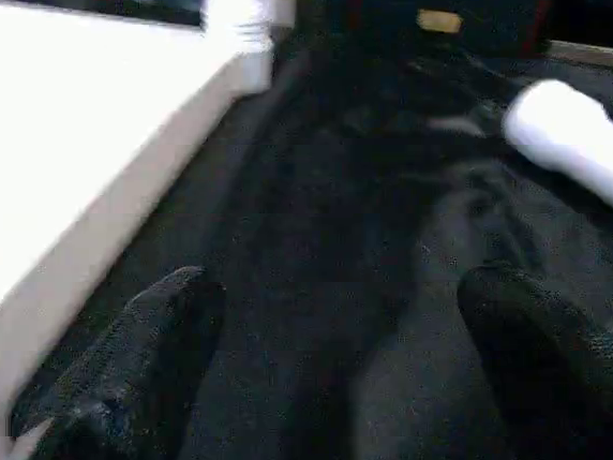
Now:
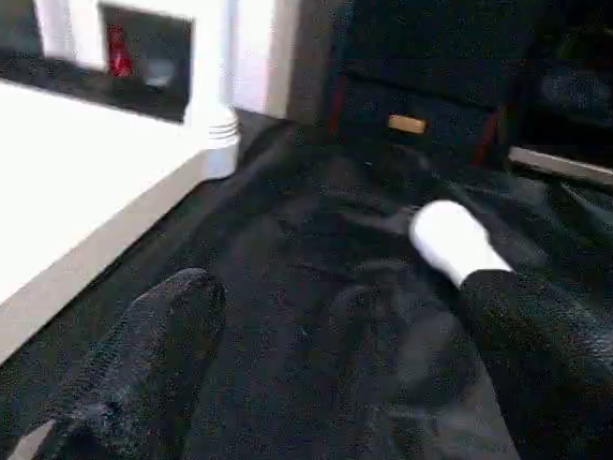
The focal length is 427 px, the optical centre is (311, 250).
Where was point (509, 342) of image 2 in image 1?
on the gripper
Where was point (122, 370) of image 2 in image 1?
on the gripper
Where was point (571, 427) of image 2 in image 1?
on the gripper
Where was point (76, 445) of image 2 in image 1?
on the gripper
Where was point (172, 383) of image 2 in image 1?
on the gripper
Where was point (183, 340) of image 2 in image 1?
on the gripper
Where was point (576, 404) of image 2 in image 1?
on the gripper
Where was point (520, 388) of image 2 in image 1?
on the gripper
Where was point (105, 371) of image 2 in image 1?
on the gripper
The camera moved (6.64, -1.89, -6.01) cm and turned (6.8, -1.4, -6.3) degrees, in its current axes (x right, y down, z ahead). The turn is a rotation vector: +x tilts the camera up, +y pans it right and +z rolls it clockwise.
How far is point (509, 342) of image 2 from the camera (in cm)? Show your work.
Same point in image 1: it moves with the camera, so can't triangulate
Depth ≈ 8.2 cm
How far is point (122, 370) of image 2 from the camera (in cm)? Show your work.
Same point in image 1: it moves with the camera, so can't triangulate
Depth ≈ 6.5 cm
